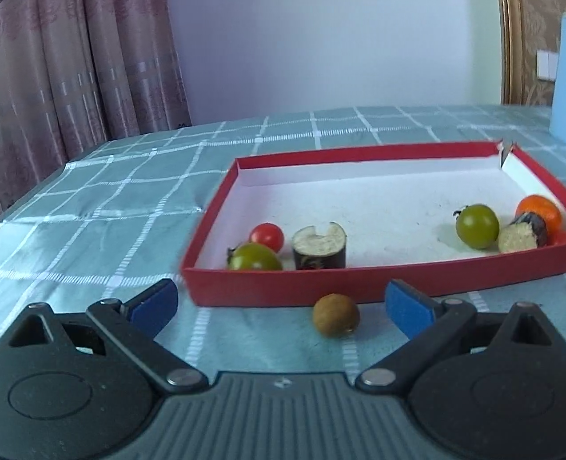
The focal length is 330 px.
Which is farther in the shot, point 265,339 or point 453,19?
point 453,19

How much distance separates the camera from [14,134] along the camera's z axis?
64.5 centimetres

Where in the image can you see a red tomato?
[266, 235]

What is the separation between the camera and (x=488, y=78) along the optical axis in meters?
0.882

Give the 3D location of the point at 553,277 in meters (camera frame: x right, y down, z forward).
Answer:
(0.200, 0.040, 0.183)

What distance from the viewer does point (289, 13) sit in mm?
974

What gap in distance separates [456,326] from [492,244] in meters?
0.176

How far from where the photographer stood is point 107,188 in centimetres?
41.6

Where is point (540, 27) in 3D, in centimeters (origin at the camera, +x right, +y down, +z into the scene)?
(81.4, -60.7, 64.7)

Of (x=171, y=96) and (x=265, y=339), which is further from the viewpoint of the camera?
(x=171, y=96)

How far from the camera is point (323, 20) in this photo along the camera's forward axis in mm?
960

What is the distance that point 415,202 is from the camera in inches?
11.60

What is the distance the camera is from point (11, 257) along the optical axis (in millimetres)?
287

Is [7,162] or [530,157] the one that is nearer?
[530,157]

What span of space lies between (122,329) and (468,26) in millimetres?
1201

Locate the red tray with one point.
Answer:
[380, 290]

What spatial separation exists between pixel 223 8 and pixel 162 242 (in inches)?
43.66

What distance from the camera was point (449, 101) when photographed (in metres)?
0.980

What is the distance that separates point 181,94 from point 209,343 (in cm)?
128.3

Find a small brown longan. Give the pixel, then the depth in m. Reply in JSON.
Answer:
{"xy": [336, 315], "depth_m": 0.176}
